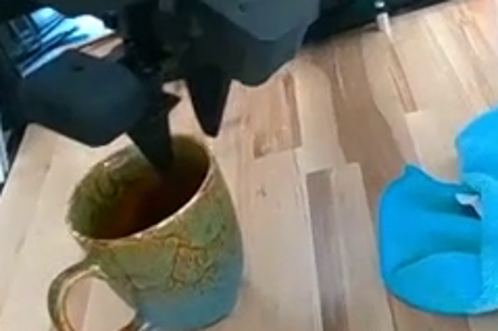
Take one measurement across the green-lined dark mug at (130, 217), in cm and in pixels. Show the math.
True size ≈ 11.6 cm
Opposite edges: (115, 155), (158, 327)
Size in pixels = √((158 − 115)² + (327 − 155)²) = 177 px
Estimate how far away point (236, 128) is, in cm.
64.6
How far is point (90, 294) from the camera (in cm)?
54.3
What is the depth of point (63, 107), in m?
0.33
